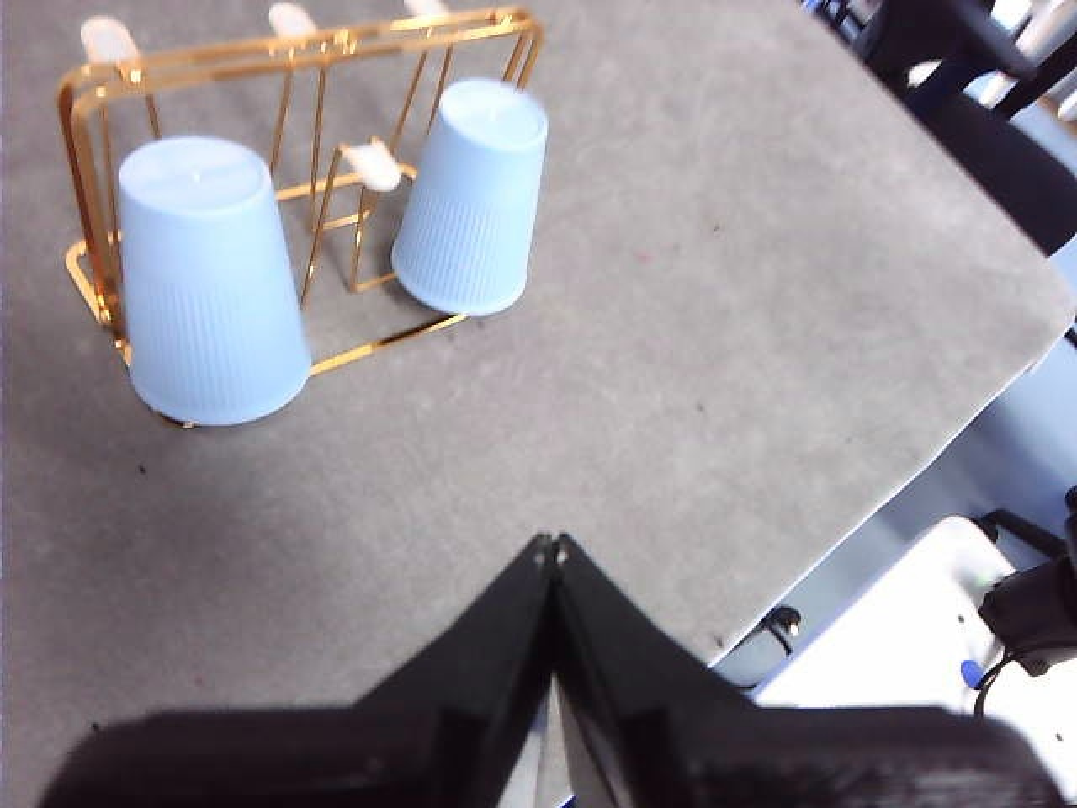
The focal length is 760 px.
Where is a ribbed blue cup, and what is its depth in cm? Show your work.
Location: (214, 327)
Edge pixels: (200, 137), (225, 423)
Size in pixels = sqrt((225 - 200)^2 + (423 - 137)^2) = 287 px
Actual size: about 12.8 cm
Distance = focal length * actual size / size in pixels = 760 * 12.8 / 287 = 33.9 cm
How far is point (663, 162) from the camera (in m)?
0.663
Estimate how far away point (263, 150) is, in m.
0.518
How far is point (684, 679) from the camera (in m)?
0.084
